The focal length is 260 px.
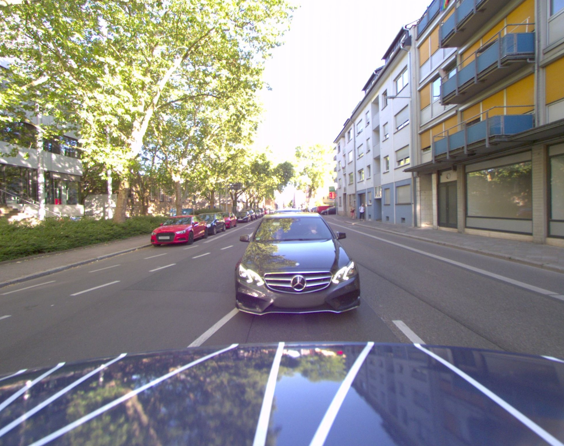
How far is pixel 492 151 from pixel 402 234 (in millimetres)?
6122

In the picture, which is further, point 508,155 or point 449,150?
point 449,150

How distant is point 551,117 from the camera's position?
8.46 meters

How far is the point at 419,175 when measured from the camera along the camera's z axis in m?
16.9

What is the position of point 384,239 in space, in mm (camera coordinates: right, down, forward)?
(5304, 813, 13728)

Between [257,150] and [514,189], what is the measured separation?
24.6 meters

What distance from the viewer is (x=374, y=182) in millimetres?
25810

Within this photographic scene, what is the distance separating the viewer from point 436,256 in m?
8.96

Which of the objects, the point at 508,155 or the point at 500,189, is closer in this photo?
the point at 508,155

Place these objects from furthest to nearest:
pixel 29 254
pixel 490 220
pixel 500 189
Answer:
1. pixel 500 189
2. pixel 490 220
3. pixel 29 254

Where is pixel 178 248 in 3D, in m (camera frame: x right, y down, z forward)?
(-4.82, 1.17, 12.32)

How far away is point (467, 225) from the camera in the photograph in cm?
1274

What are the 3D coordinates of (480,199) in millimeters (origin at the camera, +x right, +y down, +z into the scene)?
(9616, -1153, 12721)

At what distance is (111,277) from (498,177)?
16.4 metres

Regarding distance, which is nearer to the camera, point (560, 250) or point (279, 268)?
point (279, 268)

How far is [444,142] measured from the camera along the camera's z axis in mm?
11786

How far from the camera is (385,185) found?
22.8 metres

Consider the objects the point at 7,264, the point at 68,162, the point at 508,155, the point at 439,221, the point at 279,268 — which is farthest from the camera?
the point at 68,162

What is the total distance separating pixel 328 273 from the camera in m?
3.60

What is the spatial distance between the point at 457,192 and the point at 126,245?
55.1 ft

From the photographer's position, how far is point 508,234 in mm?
10387

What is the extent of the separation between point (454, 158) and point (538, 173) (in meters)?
3.01

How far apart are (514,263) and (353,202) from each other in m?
27.5
